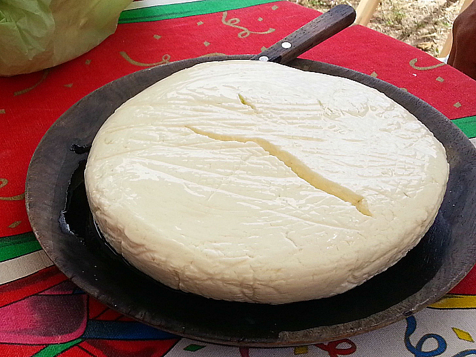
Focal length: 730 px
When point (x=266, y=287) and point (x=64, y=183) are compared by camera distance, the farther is point (x=64, y=183).
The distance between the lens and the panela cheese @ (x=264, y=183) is 49.2cm.
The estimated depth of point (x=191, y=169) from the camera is 49.9cm.
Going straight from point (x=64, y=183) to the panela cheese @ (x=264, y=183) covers 15.8cm.
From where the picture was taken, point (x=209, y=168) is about 49.9cm away.
